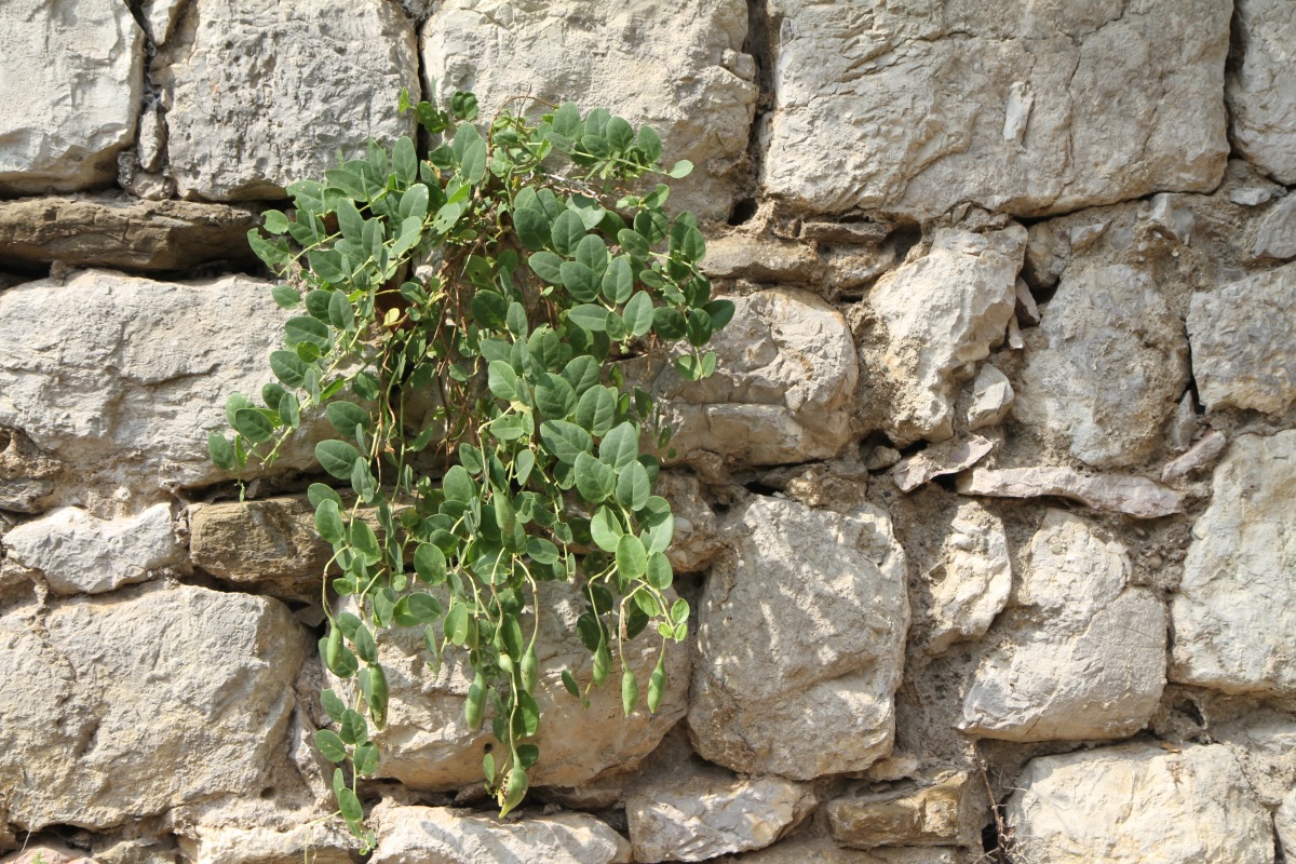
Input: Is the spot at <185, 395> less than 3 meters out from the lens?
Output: Yes.
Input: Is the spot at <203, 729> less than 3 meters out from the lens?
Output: Yes.
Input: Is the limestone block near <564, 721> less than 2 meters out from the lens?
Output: Yes.
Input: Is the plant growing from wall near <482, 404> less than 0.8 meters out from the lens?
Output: No.
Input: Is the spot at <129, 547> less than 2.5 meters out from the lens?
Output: Yes.
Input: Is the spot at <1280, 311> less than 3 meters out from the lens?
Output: Yes.
